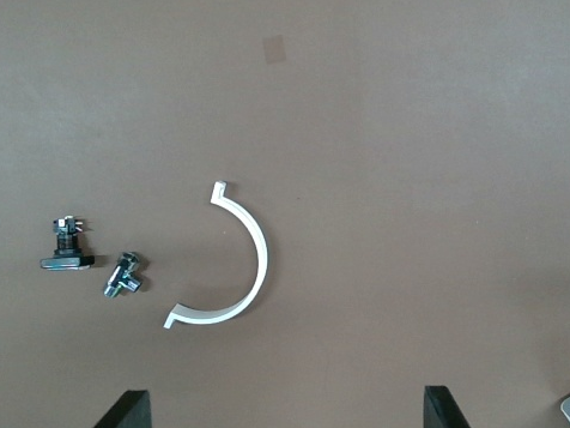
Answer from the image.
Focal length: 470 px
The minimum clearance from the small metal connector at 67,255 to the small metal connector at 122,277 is 2.8 cm.
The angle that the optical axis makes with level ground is 79°.
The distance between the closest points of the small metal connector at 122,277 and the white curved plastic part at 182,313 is 4.7 cm.
